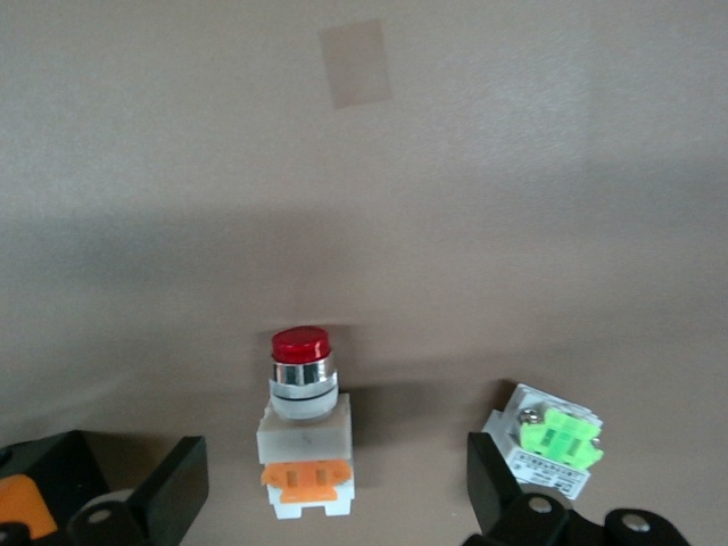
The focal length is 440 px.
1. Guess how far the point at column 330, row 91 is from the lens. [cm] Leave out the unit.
17.3
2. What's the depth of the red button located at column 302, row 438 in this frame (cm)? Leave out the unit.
17.5
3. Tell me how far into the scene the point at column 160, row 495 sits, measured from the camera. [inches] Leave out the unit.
4.6
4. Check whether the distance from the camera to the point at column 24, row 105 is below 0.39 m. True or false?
true
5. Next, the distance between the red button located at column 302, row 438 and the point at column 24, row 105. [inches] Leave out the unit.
6.6
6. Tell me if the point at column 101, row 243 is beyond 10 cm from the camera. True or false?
true
